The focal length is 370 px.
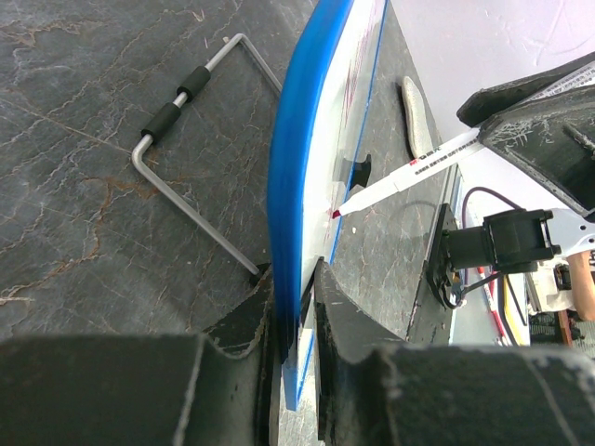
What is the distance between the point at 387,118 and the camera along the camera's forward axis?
50.6 cm

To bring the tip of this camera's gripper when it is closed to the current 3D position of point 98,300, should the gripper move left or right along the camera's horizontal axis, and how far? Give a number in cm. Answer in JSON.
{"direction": "left", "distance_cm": 8.9}

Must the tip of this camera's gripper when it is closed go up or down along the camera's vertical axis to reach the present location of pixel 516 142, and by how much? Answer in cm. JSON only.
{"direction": "up", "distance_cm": 5.4}

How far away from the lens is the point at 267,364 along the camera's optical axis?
0.084 m

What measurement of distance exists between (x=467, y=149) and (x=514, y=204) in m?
0.793

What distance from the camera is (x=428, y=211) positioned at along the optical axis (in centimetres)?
57.8

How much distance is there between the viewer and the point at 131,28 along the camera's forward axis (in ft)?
0.661

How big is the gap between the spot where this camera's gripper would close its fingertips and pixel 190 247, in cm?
8.4

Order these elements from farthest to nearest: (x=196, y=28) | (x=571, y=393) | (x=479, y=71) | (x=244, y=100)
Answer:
(x=479, y=71), (x=244, y=100), (x=196, y=28), (x=571, y=393)

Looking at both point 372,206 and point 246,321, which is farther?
point 372,206

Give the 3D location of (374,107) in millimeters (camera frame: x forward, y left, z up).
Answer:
(474, -92, 152)

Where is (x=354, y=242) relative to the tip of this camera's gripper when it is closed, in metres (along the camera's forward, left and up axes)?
(0.212, -0.053, 0.001)

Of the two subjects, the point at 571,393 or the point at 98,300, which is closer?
the point at 571,393

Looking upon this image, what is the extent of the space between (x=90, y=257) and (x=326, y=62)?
0.484 feet

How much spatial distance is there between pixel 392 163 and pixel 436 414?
481 millimetres

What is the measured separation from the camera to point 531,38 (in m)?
0.628

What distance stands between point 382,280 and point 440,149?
0.253 metres

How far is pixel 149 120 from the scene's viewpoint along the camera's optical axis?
0.200 metres

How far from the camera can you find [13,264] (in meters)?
0.139

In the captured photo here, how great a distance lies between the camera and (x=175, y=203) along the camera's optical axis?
20.3 cm

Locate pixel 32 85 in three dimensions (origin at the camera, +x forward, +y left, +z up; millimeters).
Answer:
(156, 117, 60)

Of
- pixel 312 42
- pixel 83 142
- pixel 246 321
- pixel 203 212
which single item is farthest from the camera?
pixel 203 212

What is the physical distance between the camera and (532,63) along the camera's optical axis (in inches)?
25.52

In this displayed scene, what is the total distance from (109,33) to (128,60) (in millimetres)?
15

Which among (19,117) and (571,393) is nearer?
(571,393)

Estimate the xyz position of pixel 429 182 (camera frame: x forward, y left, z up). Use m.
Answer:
(0.618, -0.215, 0.070)

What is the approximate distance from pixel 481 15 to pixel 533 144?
2.038 feet
